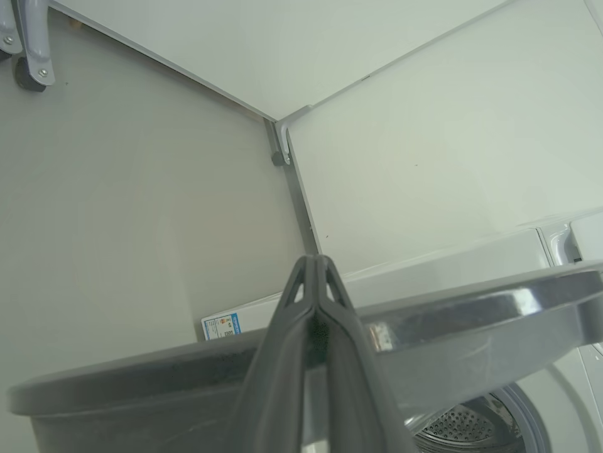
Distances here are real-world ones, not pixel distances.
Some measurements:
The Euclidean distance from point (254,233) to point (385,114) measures 26.4 inches.
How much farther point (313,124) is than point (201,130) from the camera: 10.1 inches.
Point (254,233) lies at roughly 44.4 inches from the camera.
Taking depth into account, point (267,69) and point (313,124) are 13.6 inches apart.
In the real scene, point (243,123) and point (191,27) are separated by 22.3 inches, point to point.
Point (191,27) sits 31.3 inches from the camera.
